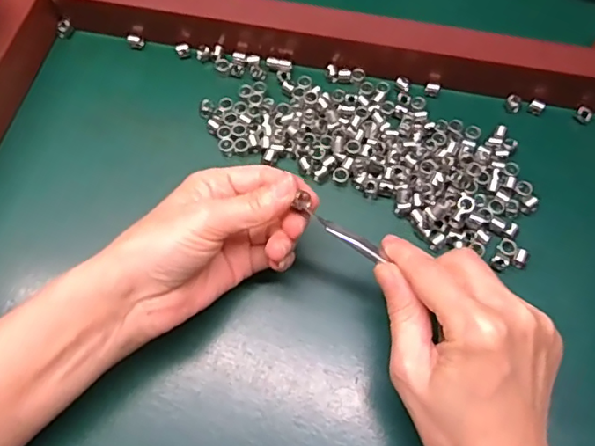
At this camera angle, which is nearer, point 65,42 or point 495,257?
point 495,257

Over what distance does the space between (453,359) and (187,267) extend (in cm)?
13.0

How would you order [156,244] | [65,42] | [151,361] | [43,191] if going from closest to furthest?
[156,244]
[151,361]
[43,191]
[65,42]

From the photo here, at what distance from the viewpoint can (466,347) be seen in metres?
0.221

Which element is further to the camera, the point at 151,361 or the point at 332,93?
the point at 332,93

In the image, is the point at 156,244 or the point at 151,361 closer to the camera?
the point at 156,244

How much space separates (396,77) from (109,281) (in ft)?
0.780

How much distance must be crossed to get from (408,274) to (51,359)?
0.173 meters

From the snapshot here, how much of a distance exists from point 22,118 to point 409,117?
0.894ft

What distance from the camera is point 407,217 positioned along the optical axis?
346mm

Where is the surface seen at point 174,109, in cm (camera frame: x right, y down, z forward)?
(-8.8, -8.2, 39.0)

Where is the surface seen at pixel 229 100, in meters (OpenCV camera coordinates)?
(-0.047, -0.086, 0.375)

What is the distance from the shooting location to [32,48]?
1.271 ft

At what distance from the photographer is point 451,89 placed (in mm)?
379

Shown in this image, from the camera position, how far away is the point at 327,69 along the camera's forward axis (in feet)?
1.264

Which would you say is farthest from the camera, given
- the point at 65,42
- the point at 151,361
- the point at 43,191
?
the point at 65,42

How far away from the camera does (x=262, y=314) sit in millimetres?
326

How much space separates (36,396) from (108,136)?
0.183 m

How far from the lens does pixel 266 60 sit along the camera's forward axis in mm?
388

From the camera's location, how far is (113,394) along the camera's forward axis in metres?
0.311

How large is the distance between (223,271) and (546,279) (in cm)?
20.1

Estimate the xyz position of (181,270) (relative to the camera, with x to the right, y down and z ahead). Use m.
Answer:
(-0.056, 0.023, 0.266)

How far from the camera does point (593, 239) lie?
13.55 inches
